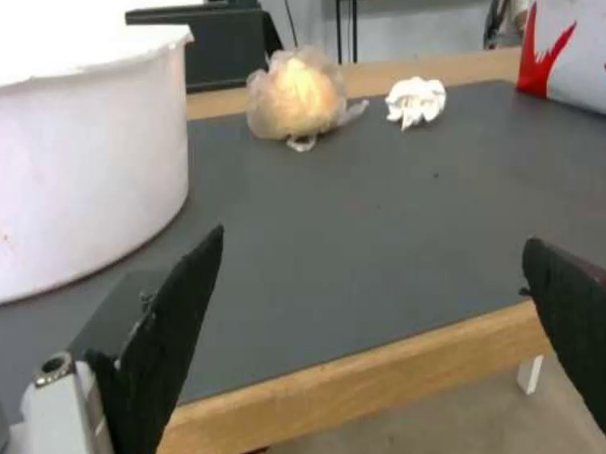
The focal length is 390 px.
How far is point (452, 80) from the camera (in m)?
0.59
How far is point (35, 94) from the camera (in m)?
0.17
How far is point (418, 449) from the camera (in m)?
1.01
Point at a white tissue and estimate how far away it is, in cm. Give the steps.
Location: (415, 101)
Edges: (388, 109), (445, 92)
Apparent size = √((445 - 388)² + (109 - 92)²) = 59 px
Physical size ≈ 6.1 cm
Distance from the camera = focal length × physical size / apparent size = 390 × 6.1 / 59 = 40.3 cm
